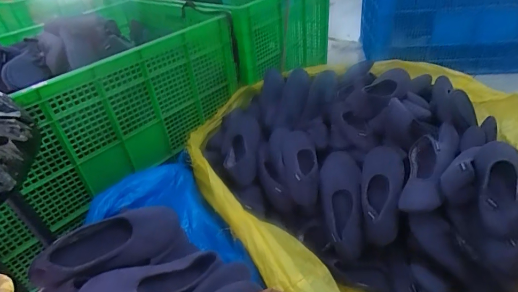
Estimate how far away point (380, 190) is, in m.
0.827
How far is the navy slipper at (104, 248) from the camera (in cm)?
60.9
